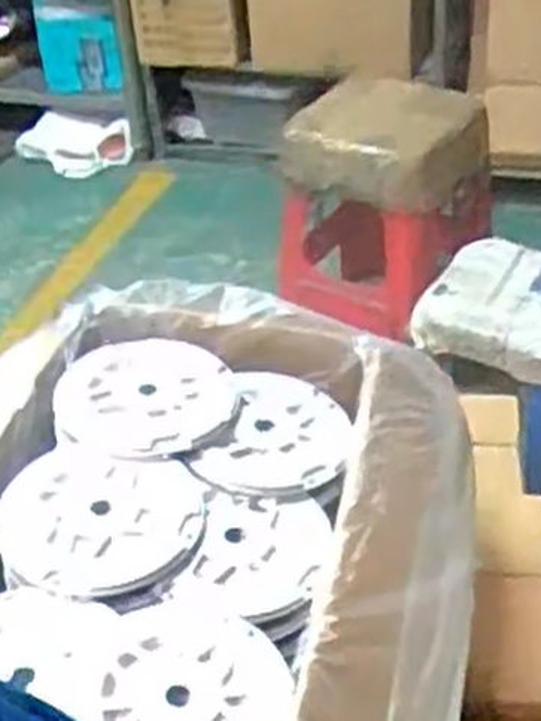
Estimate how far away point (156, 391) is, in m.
0.857
